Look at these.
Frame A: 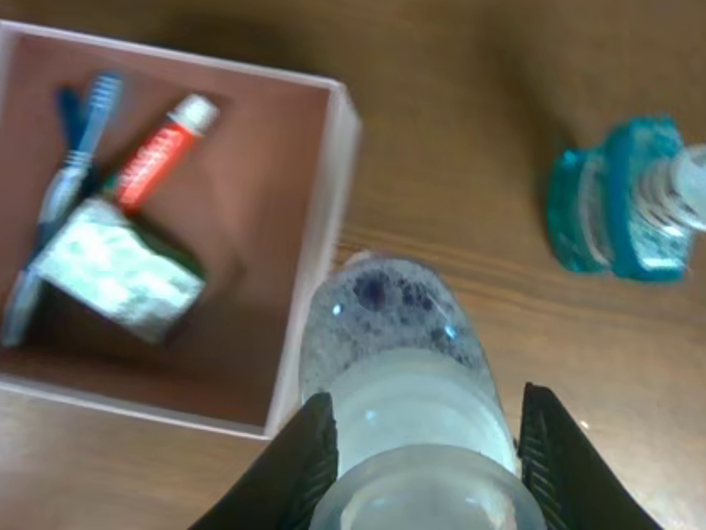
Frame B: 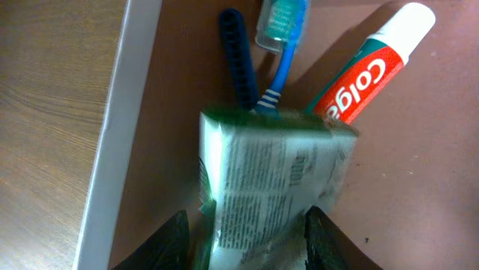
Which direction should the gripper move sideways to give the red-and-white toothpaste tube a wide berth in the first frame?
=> Right
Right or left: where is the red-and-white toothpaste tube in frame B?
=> Right
